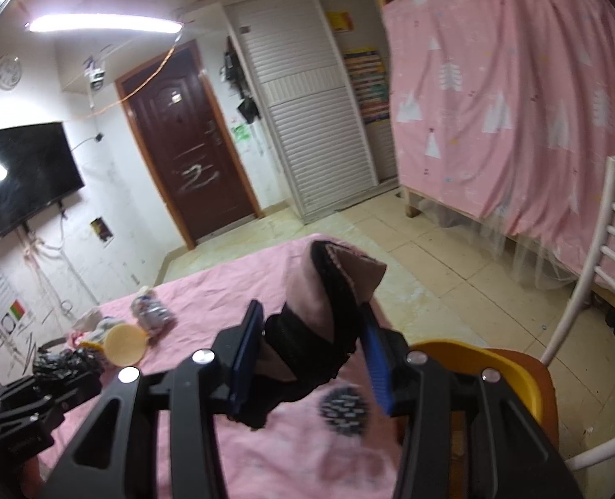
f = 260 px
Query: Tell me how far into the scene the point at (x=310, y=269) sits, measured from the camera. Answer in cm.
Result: 11 centimetres
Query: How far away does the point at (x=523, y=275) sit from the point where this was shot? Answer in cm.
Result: 89 centimetres
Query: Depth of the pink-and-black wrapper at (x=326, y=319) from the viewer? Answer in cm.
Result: 10 centimetres
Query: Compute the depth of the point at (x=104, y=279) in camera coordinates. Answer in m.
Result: 1.33 metres
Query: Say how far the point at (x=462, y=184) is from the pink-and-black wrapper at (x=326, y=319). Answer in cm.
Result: 135 centimetres
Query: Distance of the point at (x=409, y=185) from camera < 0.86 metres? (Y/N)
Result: N
